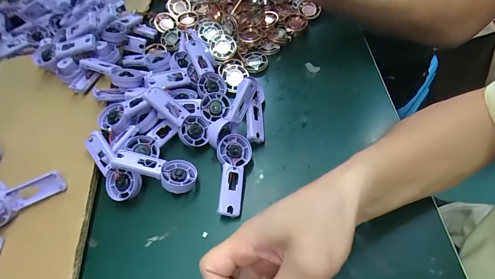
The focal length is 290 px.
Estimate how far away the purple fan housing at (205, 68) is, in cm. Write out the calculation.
Endpoints: (190, 40), (205, 95)
Real size ≈ 8.2 cm
Apparent size = √((205 − 190)² + (95 − 40)²) = 57 px
Distance = focal length × real size ÷ apparent size = 290 × 8.2 ÷ 57 = 41.7 cm
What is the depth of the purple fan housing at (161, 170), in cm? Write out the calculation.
Endpoints: (110, 163), (197, 178)
Real size ≈ 10.0 cm
Apparent size = √((197 − 110)² + (178 − 163)²) = 88 px
Distance = focal length × real size ÷ apparent size = 290 × 10.0 ÷ 88 = 33.0 cm
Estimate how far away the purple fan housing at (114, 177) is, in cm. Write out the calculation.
Endpoints: (85, 141), (135, 196)
Real size ≈ 8.8 cm
Apparent size = √((135 − 85)² + (196 − 141)²) = 74 px
Distance = focal length × real size ÷ apparent size = 290 × 8.8 ÷ 74 = 34.5 cm
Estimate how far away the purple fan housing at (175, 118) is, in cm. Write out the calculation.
Endpoints: (150, 87), (206, 143)
Real size ≈ 9.6 cm
Apparent size = √((206 − 150)² + (143 − 87)²) = 79 px
Distance = focal length × real size ÷ apparent size = 290 × 9.6 ÷ 79 = 35.2 cm
